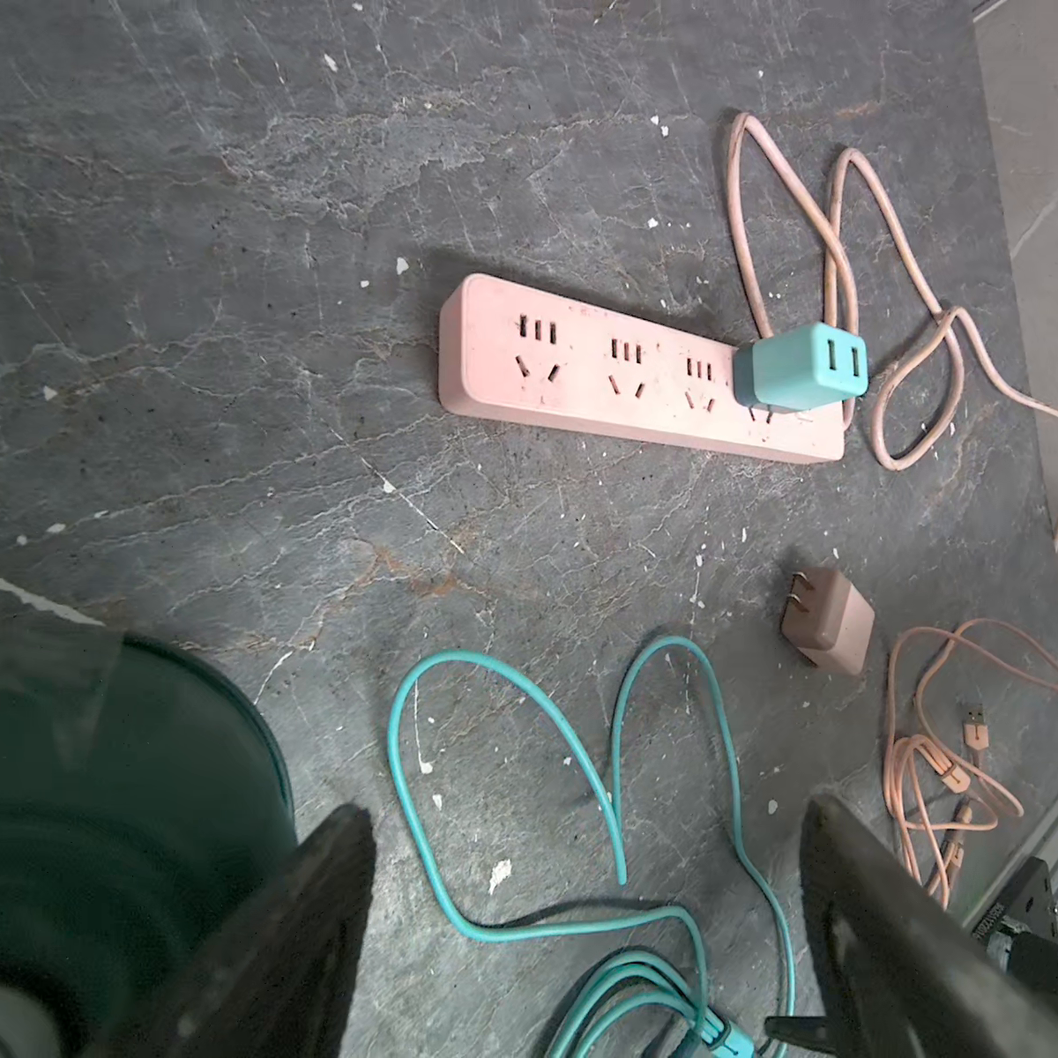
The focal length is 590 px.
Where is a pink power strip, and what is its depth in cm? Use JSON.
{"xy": [544, 361], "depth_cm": 22.0}
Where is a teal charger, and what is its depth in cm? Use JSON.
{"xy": [808, 368], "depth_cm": 24.6}
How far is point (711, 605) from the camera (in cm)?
29.9
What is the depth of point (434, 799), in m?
0.211
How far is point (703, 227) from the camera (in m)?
0.319
